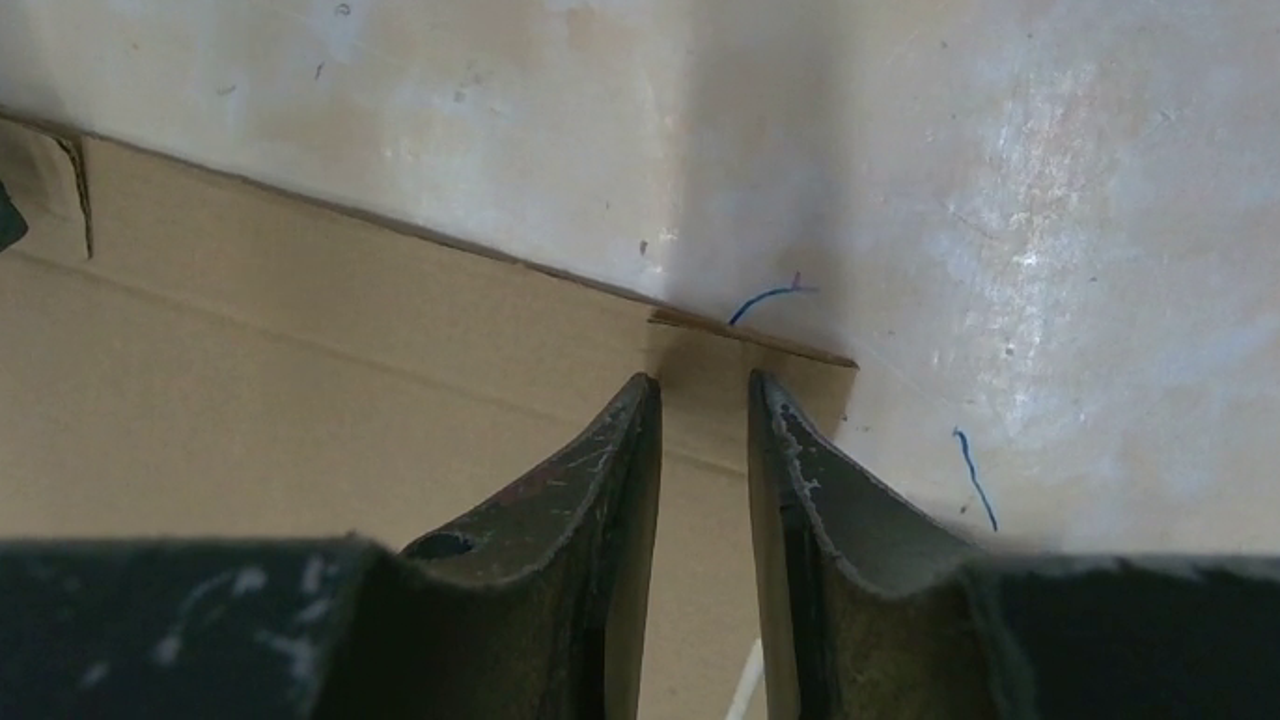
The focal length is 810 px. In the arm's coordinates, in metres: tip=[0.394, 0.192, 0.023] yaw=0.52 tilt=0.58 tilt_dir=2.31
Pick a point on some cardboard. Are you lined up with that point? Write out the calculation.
Cardboard: at (286, 373)
Where the gripper would land: (707, 377)
Error right in the picture ≈ -0.089 m
Error up in the picture ≈ -0.006 m
Picture right, in the arm's axes = (cos(yaw), sin(yaw)) = (cos(0.52), sin(0.52)) = (0.868, 0.497)
Picture up, in the arm's axes = (-sin(yaw), cos(yaw)) = (-0.497, 0.868)
Move = error right × picture right + error up × picture up = -0.089 × (0.868, 0.497) + (-0.006) × (-0.497, 0.868) = (-0.074, -0.049) m
Target = tip + move = (0.394, 0.192) + (-0.074, -0.049) = (0.320, 0.143) m
Distance to move = √((-0.074)² + (-0.049)²) = 0.089 m
Lined up (within 0.02 m)? 0.089 ≥ 0.02, so no
